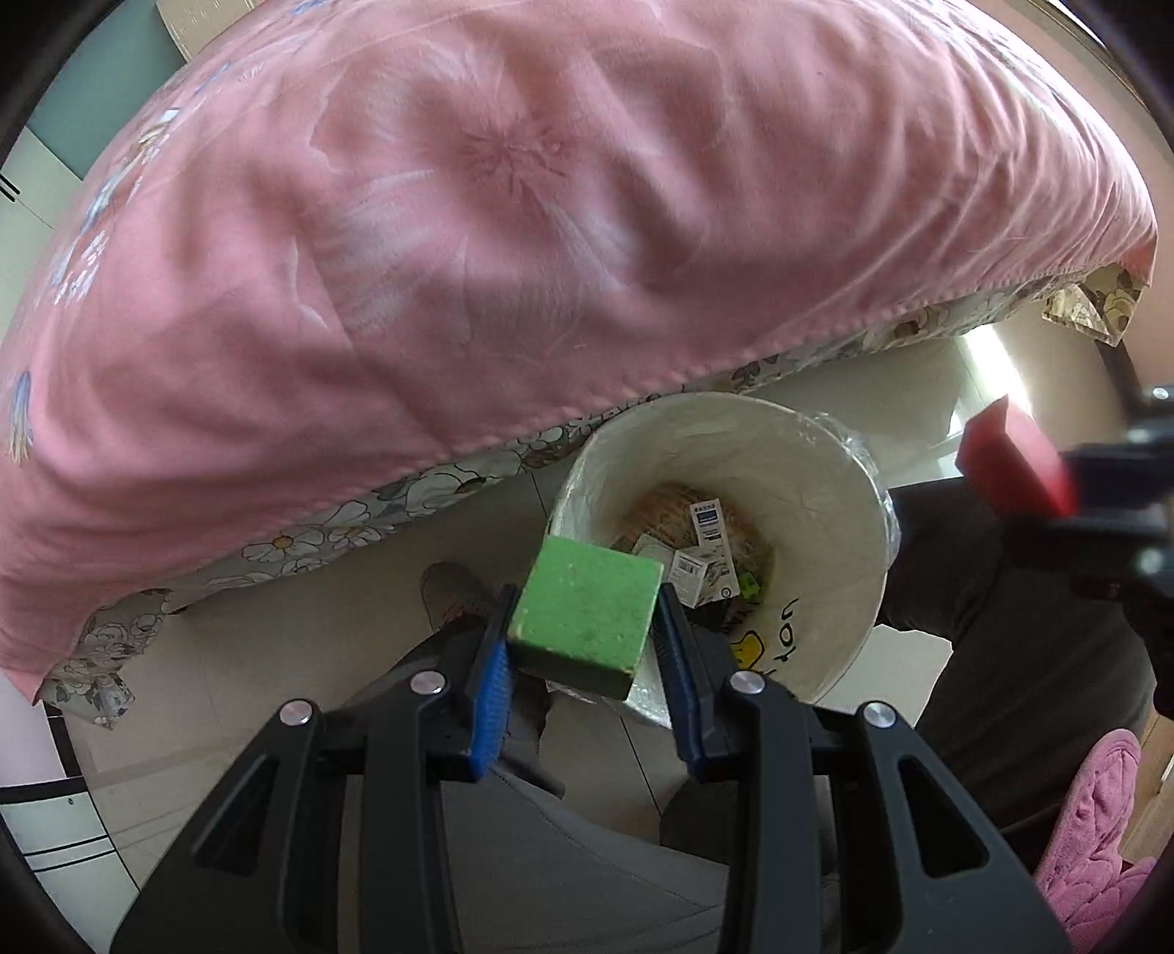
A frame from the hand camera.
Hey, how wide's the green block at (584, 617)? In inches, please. 1.2 inches
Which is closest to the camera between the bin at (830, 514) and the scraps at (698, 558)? The bin
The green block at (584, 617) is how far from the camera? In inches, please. 3.8 inches
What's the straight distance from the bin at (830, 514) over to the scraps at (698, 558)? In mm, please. 202 millimetres
